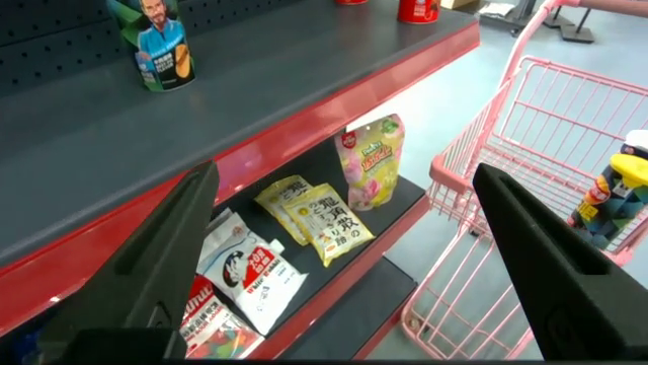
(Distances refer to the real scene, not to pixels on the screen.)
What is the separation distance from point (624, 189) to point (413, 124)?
146.7 cm

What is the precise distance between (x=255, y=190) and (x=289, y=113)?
48.4 centimetres

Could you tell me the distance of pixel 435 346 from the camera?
3.175ft

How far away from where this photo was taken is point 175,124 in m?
0.340

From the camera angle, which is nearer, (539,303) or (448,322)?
(539,303)

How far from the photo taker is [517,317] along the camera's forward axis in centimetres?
102.4

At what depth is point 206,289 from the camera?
602 millimetres

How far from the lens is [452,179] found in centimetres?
55.3

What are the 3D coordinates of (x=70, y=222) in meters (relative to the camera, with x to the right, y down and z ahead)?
(-0.194, 0.024, 0.252)

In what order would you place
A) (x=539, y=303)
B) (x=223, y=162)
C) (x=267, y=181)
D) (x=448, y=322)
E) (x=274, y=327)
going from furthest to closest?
(x=448, y=322) > (x=267, y=181) > (x=274, y=327) > (x=223, y=162) > (x=539, y=303)

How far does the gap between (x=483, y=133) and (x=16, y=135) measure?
83.0 cm

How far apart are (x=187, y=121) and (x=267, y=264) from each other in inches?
14.49

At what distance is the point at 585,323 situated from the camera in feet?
0.249

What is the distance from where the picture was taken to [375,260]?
0.717 metres

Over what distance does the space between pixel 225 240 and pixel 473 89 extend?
1.996 metres

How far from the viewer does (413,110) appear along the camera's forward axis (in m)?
1.946

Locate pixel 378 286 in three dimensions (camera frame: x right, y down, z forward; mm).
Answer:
(171, 298, 1034)

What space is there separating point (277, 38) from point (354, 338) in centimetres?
79.7

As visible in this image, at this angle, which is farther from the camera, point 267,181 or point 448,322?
point 448,322

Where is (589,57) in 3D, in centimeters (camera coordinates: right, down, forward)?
(196.9, -99.2, 241.7)

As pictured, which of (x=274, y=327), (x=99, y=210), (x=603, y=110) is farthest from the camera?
(x=603, y=110)

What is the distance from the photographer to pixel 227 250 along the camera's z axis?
64.8 centimetres

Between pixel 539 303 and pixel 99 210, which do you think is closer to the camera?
pixel 539 303
